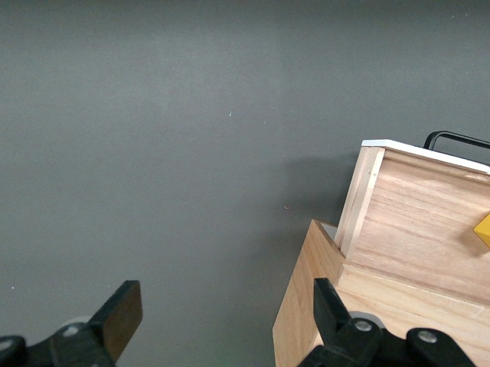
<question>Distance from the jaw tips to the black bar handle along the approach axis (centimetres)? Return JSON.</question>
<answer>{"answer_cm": 25}</answer>
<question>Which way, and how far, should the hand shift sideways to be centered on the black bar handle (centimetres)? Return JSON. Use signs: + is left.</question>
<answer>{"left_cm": -26}</answer>
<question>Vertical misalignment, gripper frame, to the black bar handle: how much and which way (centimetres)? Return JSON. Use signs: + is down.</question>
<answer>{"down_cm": -11}</answer>
